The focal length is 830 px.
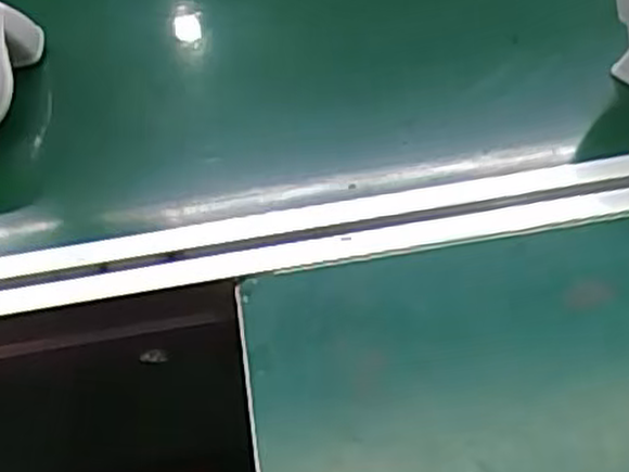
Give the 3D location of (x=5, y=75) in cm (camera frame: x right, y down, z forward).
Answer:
(-19.5, -10.2, 51.4)

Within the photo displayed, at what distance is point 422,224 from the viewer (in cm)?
44.0

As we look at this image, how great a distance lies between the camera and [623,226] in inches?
17.10

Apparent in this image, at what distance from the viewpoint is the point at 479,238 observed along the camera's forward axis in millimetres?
426

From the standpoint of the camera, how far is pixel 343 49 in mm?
904

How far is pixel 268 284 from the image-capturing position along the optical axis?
446 mm

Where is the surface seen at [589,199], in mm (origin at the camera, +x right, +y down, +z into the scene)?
(147, -20, 442)

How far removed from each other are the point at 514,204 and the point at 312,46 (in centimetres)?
50.3

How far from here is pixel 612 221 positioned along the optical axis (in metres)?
0.435

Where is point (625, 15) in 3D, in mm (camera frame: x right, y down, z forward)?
(186, -132, 487)

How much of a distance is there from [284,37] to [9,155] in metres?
0.424

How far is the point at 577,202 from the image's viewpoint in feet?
1.448

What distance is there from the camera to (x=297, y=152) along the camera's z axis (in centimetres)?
107.8

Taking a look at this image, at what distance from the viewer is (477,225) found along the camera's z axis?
435 mm
